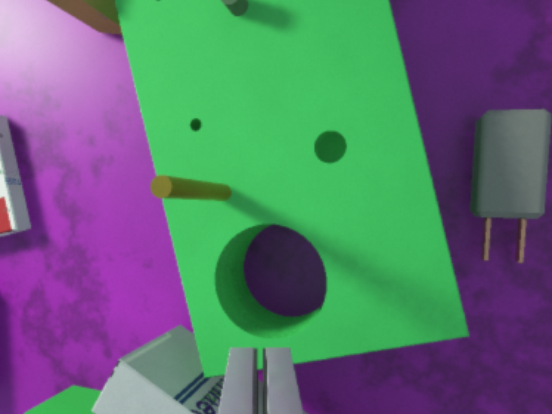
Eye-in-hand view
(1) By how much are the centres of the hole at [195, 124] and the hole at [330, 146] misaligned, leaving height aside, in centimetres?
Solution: approx. 5.5 cm
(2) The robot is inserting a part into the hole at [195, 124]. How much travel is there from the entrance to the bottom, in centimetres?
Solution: approx. 0.9 cm
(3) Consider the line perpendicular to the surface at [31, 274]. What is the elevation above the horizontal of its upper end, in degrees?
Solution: approx. 90 deg
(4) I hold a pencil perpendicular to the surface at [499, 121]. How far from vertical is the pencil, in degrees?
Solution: approx. 3 deg
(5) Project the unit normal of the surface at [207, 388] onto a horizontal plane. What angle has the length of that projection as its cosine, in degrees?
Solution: approx. 0 deg
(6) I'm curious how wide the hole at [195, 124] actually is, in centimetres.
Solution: approx. 0.5 cm
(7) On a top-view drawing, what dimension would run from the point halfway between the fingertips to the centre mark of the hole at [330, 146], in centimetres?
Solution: approx. 6.5 cm
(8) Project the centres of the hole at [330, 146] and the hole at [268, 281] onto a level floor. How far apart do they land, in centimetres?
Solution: approx. 5.7 cm
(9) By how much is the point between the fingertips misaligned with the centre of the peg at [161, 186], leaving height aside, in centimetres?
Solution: approx. 5.9 cm
